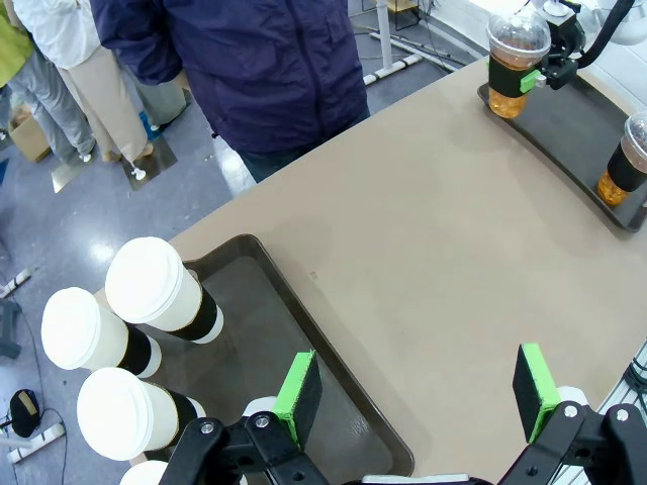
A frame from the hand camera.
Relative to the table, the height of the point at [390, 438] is 2 cm.
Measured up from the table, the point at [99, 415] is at 17 cm.
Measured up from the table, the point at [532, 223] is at 0 cm.
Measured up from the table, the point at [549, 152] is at 2 cm.
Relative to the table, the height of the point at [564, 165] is 2 cm.
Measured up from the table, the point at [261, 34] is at 17 cm.
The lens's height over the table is 46 cm.
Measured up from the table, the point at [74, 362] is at 17 cm.
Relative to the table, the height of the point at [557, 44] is 20 cm.
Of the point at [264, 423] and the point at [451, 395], the point at [451, 395] is lower.
